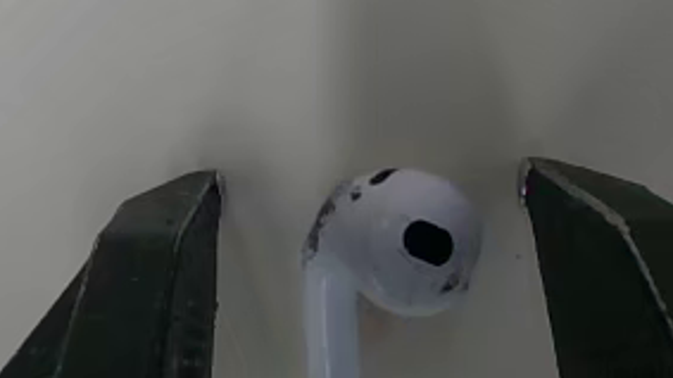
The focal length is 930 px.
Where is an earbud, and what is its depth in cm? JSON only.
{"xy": [395, 236], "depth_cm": 9.5}
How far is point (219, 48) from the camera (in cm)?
9.6
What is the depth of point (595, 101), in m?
0.10
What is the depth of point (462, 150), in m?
0.10
